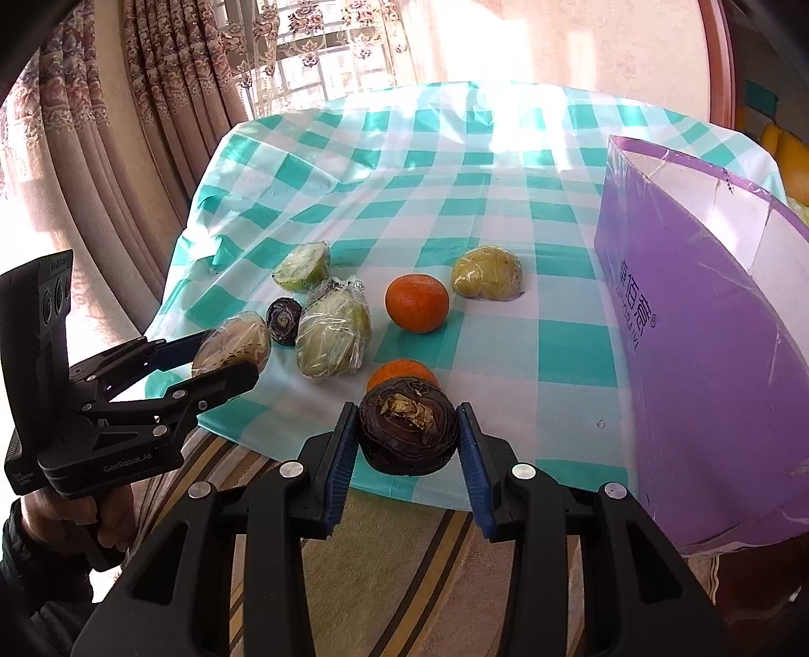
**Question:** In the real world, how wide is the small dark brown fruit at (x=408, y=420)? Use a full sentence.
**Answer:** The estimated width of the small dark brown fruit at (x=408, y=420) is 1.4 inches.

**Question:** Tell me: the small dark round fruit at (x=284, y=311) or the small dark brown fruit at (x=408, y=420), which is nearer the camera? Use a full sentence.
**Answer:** When the small dark round fruit at (x=284, y=311) and the small dark brown fruit at (x=408, y=420) are compared by distance to the camera, the closer is the small dark brown fruit.

